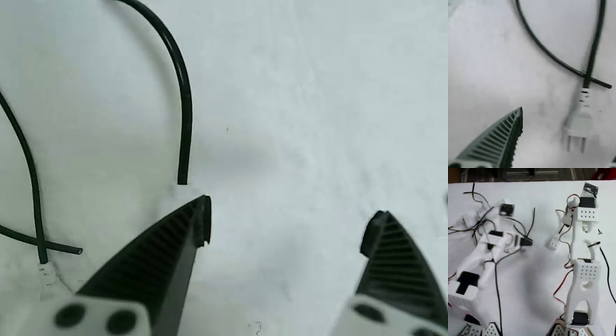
<question>Find the distance between the surface at column 405, row 140 and the camera. A rough figure will do. Say it as you would aloud.</question>
<answer>Seventeen centimetres.</answer>
<question>How far is the surface at column 44, row 122 from the surface at column 388, row 158? A rough figure will do. Say it as you would aloud.</question>
<answer>Nineteen centimetres.</answer>
<question>Based on this photo, what's the distance between the surface at column 274, row 43 and the surface at column 179, row 216? A rough figure will do. Say it as you would aloud.</question>
<answer>Ten centimetres.</answer>
<question>Which sits closer to the camera, the surface at column 22, row 240 or the surface at column 179, row 216, in this frame?</question>
<answer>The surface at column 179, row 216.</answer>
<question>Determine whether the surface at column 274, row 43 is positioned farther from the camera than the surface at column 44, row 122.</question>
<answer>No.</answer>
<question>please estimate depth for the surface at column 59, row 63
A rough figure will do. Say it as you would aloud.</question>
<answer>Seventeen centimetres.</answer>
<question>What's the depth to the surface at column 388, row 158? A rough figure will do. Say it as you would aloud.</question>
<answer>Seventeen centimetres.</answer>
